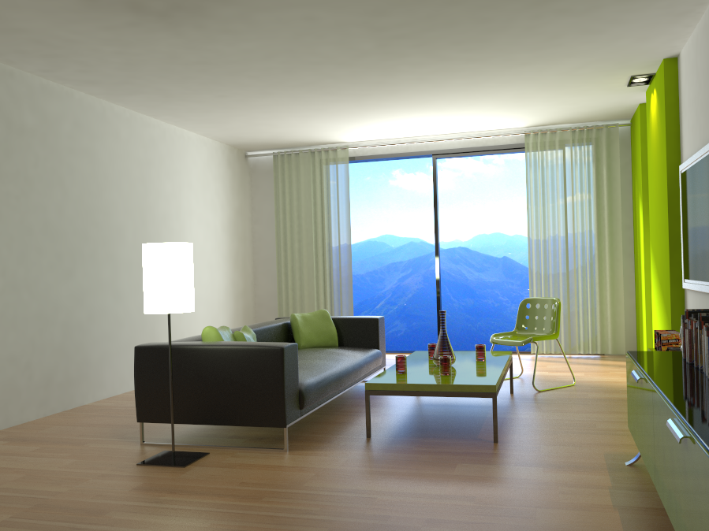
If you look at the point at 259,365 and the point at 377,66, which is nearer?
the point at 259,365

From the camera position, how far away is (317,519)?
296 centimetres

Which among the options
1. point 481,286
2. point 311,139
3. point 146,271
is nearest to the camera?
point 146,271

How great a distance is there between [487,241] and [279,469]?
37.1 feet

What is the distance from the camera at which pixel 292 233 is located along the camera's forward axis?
892cm

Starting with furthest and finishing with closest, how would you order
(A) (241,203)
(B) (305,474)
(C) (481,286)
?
(C) (481,286) → (A) (241,203) → (B) (305,474)

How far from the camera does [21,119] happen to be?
5.22 meters

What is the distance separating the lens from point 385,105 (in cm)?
679

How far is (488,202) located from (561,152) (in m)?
6.49

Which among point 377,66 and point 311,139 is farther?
point 311,139

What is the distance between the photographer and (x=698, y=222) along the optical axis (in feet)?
15.5

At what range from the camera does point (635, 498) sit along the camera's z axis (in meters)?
3.12

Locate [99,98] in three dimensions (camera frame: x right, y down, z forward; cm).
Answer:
(-224, -147, 613)

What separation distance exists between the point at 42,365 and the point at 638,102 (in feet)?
19.6

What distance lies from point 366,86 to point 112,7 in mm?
2468

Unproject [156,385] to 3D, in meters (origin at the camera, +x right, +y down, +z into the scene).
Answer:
(-1.22, 0.74, 4.30)

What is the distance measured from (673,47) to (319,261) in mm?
4783

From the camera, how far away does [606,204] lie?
7.84 m

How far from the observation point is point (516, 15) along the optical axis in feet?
14.6

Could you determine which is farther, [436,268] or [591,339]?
[436,268]

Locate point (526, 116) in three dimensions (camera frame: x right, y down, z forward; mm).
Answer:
(1825, -1587, 7470)

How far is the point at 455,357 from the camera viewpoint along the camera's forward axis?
16.5 feet

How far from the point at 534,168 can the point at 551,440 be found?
4529 millimetres
